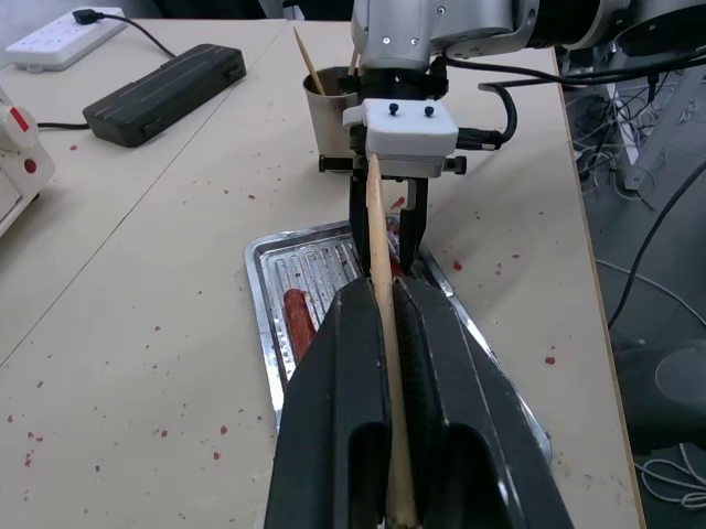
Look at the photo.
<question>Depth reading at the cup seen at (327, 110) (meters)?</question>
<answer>Around 0.361 m.</answer>
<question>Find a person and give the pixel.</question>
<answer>Person not found.</answer>
